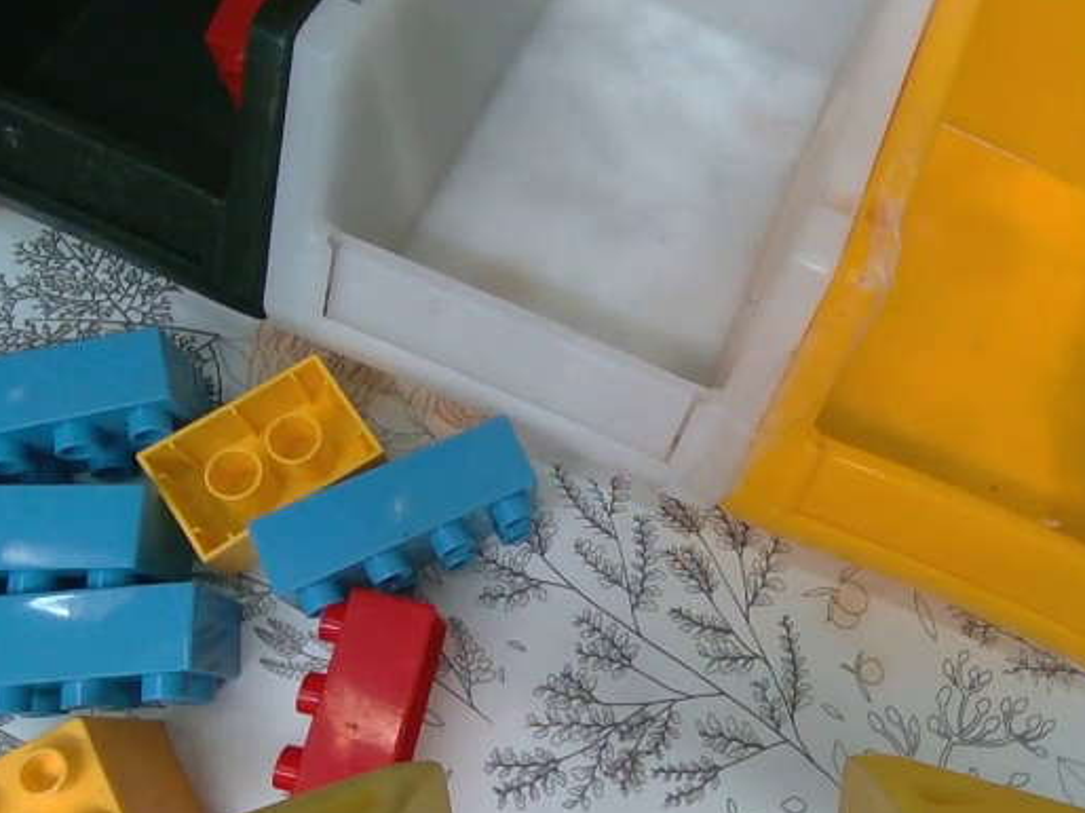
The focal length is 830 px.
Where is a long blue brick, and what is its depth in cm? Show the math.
Location: (423, 507)
Endpoints: (271, 578), (532, 469)
Span in pixels = √((532 - 271)² + (578 - 469)²) = 283 px
Real span ≈ 6.2 cm
Depth = focal length · real span / span in pixels = 830 · 6.2 / 283 = 18.2 cm
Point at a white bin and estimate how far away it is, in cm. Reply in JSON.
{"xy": [568, 201], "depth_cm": 25.2}
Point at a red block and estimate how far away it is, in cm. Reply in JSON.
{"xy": [366, 706], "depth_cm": 17.6}
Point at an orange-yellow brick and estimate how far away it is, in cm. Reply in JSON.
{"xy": [93, 792], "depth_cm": 15.7}
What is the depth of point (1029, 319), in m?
0.26
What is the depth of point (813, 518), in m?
0.20
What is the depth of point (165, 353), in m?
0.19
